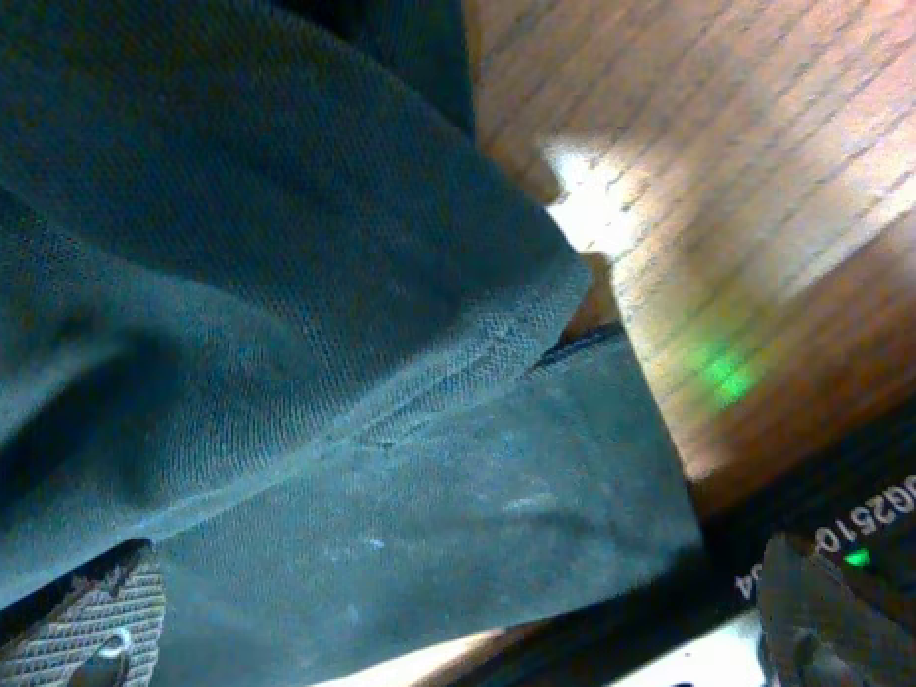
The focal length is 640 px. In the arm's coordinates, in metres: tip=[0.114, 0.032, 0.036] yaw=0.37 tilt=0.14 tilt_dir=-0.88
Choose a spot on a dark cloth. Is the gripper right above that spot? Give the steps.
Dark cloth: at (133, 309)
Spot straight below the gripper: (445, 389)
Gap right in the picture ≈ -0.050 m
Gap up in the picture ≈ 0.031 m
Picture right, in the arm's axes = (cos(yaw), sin(yaw)) = (cos(0.37), sin(0.37)) = (0.932, 0.362)
Picture up, in the arm's axes = (-sin(yaw), cos(yaw)) = (-0.362, 0.932)
Move = gap right · picture right + gap up · picture up = -0.050 · (0.932, 0.362) + 0.031 · (-0.362, 0.932) = (-0.058, 0.011) m
Goal = tip + move = (0.114, 0.032) + (-0.058, 0.011) = (0.056, 0.043) m
Length of the move = √((-0.058)² + 0.011²) = 0.059 m
Lined up (within 0.02 m)? 0.059 ≥ 0.02, so no
